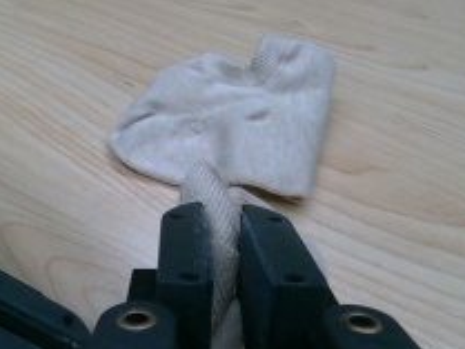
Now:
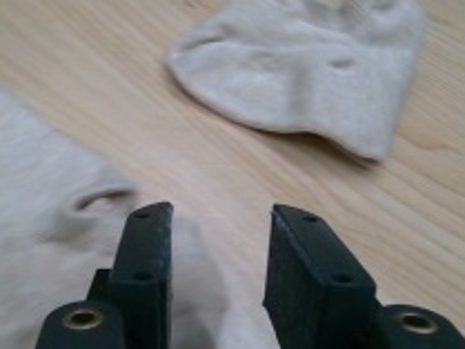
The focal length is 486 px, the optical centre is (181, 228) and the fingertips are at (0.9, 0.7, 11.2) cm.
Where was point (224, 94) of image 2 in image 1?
[160, 162]
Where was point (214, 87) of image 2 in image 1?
[151, 158]
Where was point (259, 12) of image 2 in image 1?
[179, 84]
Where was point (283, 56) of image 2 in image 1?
[207, 119]
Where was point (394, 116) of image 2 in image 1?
[314, 153]
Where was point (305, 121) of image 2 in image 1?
[230, 175]
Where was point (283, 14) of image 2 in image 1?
[202, 81]
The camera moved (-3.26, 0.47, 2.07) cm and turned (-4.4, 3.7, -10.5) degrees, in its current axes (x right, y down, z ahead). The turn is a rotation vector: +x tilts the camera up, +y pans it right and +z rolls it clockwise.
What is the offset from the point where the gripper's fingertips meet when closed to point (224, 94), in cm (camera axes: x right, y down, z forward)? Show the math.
In image 1: (160, 162)
Lens distortion: small
With the camera's turn undone = (160, 162) rotated by (4.4, -3.7, 10.5) degrees = (144, 118)
Parallax in x = 144 − 224 = -80 px
Pixels from centre = 144 − 181 = -37 px
Depth = (focal length × move right − pixels from centre × move ahead) / parallax = (486 × (-3.26) − (-37) × 2.07) / (-80) = (-1584.36 − (-76.59)) / (-80) = -1507.77 / (-80) = 18.8 cm
Right of the camera = (x − centre x) × depth / focal length = (224 − 181) × 18.8 / 486 = 1.7 cm
Down from the camera = (y − centre y) × depth / focal length = (94 − 228) × 18.8 / 486 = -5.2 cm
From the fingertips = (right, down, depth) − fingertips = (1.7, -5.2, 18.8) − (0.9, 0.7, 11.2) = (0.8, -5.9, 7.6) cm
Would the fingertips close on that exact spot? no
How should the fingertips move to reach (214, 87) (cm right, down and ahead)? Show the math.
In image 1: (151, 158)
Lens distortion: small
With the camera's turn undone = (151, 158) rotated by (4.4, -3.7, 10.5) degrees = (136, 112)
Parallax in x = 136 − 214 = -78 px
Pixels from centre = 136 − 181 = -45 px
Depth = (focal length × move right − pixels from centre × move ahead) / parallax = (486 × (-3.26) − (-45) × 2.07) / (-78) = (-1584.36 − (-93.15)) / (-78) = -1491.21 / (-78) = 19.1 cm
Right of the camera = (x − centre x) × depth / focal length = (214 − 181) × 19.1 / 486 = 1.3 cm
Down from the camera = (y − centre y) × depth / focal length = (87 − 228) × 19.1 / 486 = -5.5 cm
From the fingertips = (right, down, depth) − fingertips = (1.3, -5.5, 19.1) − (0.9, 0.7, 11.2) = (0.4, -6.2, 7.9) cm
Would the fingertips close on that exact spot? no
